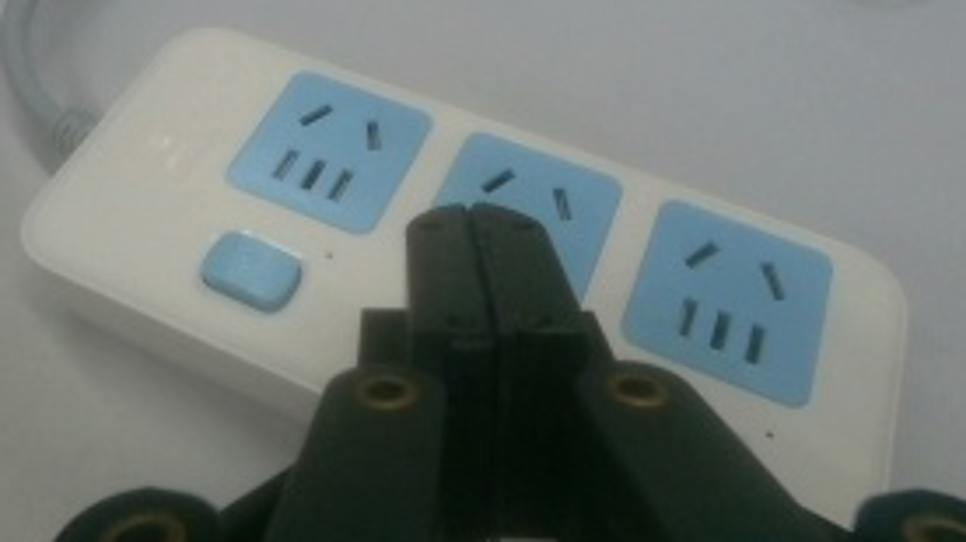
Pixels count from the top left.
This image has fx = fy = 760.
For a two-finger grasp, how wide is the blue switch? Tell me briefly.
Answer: 1.2 cm or so.
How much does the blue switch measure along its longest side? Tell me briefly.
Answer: 1.9 cm or so.
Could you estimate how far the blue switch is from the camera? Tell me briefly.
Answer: Estimated at 14.4 cm.
